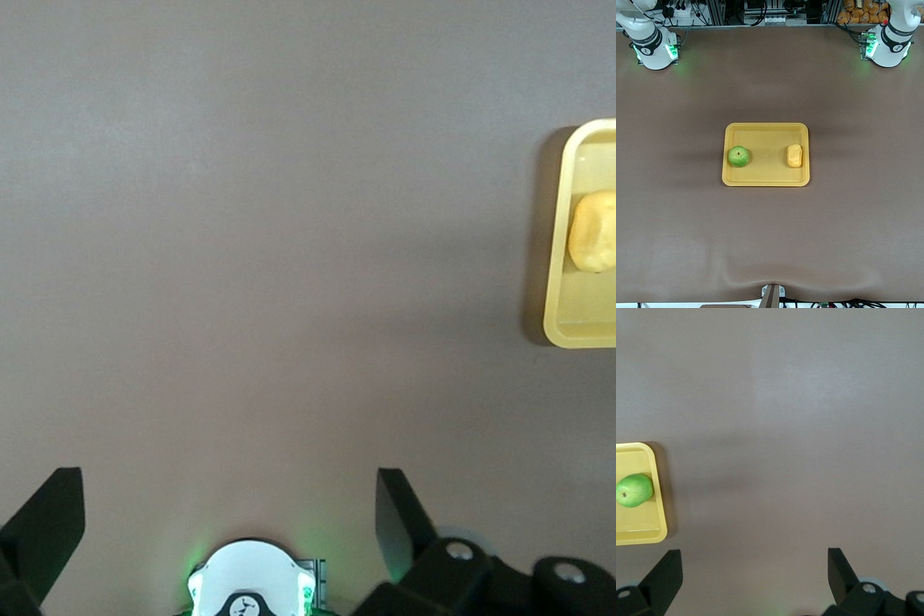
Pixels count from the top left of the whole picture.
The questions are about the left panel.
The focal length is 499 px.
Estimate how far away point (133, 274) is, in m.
0.620
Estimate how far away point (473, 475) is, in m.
0.668
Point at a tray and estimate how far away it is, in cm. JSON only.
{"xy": [611, 333], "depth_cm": 59.9}
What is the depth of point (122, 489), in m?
0.700
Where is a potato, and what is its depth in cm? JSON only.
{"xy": [603, 232], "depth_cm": 54.4}
